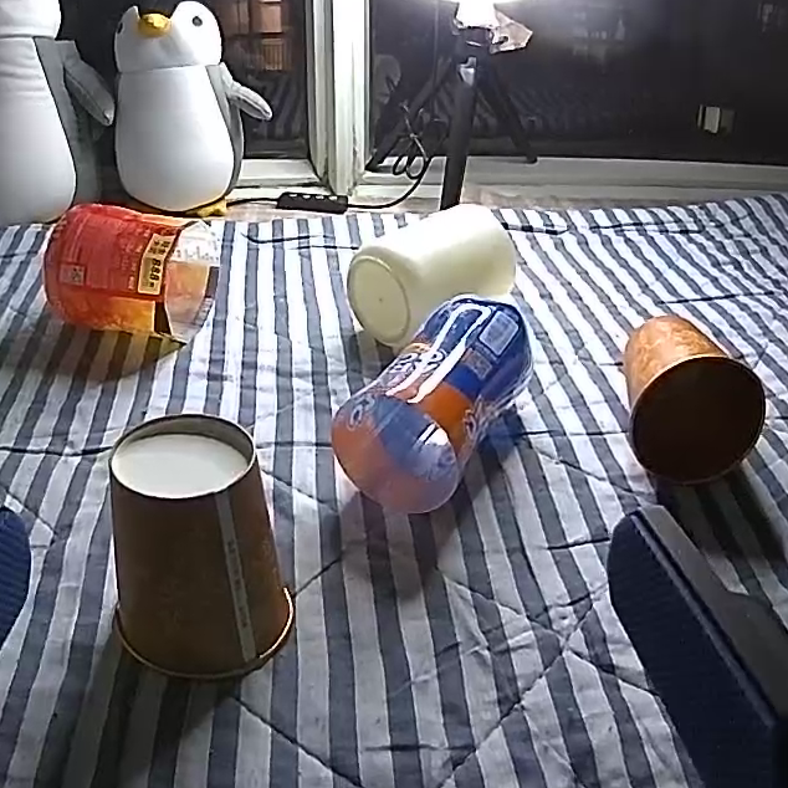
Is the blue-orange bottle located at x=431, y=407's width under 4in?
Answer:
yep
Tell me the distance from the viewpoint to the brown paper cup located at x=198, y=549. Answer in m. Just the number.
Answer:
0.247
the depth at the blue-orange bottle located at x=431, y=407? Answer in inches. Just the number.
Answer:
13.2
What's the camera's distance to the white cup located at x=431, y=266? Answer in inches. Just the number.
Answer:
18.0
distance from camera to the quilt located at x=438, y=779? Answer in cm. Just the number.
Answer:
22.1
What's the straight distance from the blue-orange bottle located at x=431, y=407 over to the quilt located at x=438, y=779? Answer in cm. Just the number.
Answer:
16.2
